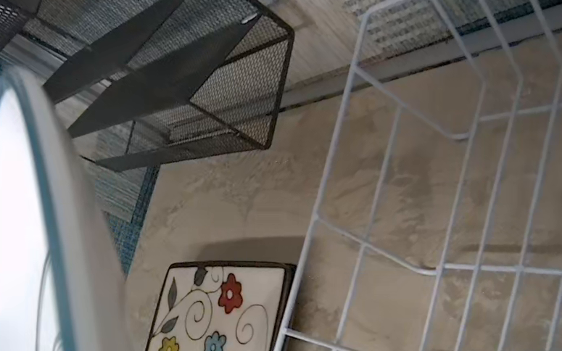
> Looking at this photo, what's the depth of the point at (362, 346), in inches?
Roughly 17.2 in.
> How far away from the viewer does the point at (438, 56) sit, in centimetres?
Roughly 54.1 cm.
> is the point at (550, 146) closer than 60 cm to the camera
Yep.
